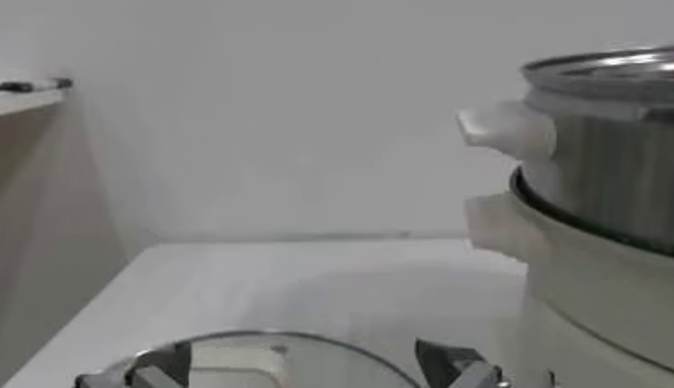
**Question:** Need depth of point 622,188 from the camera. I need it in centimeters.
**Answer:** 26.8 centimeters.

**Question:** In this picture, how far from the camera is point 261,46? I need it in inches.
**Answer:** 26.0 inches.

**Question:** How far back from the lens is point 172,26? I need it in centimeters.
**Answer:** 66.1 centimeters.

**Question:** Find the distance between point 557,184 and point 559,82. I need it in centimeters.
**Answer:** 5.3 centimeters.

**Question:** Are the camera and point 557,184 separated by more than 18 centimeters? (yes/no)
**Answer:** Yes.

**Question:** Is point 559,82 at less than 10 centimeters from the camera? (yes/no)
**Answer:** No.

